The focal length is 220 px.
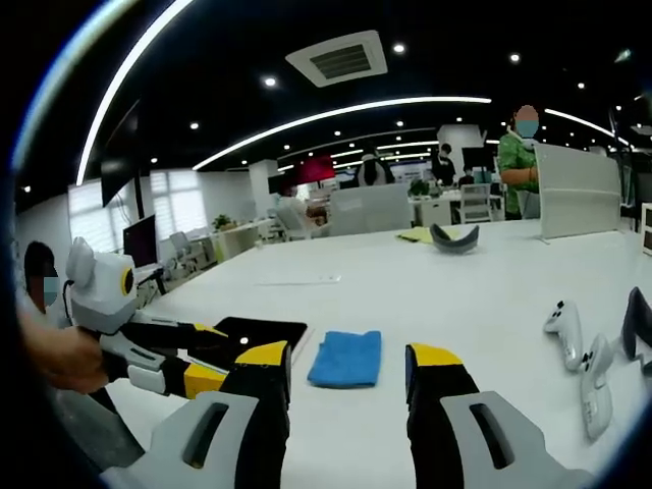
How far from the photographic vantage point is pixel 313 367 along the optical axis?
262mm

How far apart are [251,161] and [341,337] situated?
617.8cm

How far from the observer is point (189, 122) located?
252.6cm

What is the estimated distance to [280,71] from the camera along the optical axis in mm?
2048

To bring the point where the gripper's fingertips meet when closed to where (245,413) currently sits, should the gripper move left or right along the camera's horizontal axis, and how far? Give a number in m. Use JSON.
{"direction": "left", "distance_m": 0.041}

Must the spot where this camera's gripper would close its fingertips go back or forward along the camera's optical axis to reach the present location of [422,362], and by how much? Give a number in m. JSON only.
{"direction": "back", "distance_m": 0.049}

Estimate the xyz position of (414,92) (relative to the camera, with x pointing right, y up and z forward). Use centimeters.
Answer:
(132.6, 282.1, 292.7)

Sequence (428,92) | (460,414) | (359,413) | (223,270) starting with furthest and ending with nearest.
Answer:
(428,92) → (223,270) → (359,413) → (460,414)

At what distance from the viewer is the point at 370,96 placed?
3.09m

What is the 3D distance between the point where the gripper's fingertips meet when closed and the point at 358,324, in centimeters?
25.3

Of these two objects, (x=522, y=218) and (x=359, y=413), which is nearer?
(x=359, y=413)

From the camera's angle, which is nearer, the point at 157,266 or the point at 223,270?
the point at 157,266

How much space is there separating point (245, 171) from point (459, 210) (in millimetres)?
5937

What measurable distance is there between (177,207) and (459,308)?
5460mm

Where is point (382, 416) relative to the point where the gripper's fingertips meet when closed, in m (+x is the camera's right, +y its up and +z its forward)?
(0.035, -0.125, 0.051)

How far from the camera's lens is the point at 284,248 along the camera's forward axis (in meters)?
1.14

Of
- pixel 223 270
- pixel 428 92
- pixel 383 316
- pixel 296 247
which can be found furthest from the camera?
pixel 428 92

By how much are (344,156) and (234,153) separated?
9.425 feet

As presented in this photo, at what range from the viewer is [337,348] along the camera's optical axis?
0.29 meters

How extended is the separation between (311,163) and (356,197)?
2112mm

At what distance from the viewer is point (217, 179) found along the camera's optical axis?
4.97 meters

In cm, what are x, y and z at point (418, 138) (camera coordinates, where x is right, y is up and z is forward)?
(212.1, 303.0, 501.0)

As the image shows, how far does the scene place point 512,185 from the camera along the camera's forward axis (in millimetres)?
963

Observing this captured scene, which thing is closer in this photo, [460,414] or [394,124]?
[460,414]

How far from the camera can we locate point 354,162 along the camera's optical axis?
17.113ft

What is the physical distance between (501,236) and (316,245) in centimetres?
85.1

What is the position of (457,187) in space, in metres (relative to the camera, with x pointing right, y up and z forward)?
(2.214, 1.158, 3.495)
